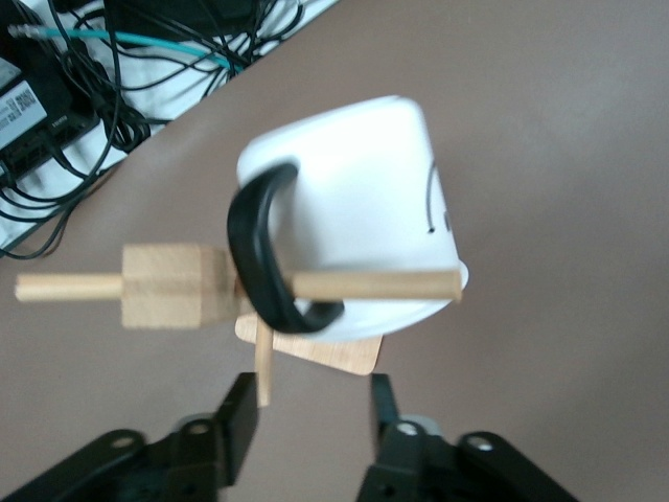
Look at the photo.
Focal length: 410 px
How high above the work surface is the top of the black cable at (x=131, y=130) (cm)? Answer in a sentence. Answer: The top of the black cable at (x=131, y=130) is 2.6 cm above the work surface.
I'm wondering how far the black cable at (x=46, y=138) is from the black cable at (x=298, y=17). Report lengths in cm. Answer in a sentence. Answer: As the crow flies, the black cable at (x=298, y=17) to the black cable at (x=46, y=138) is 34.0 cm.
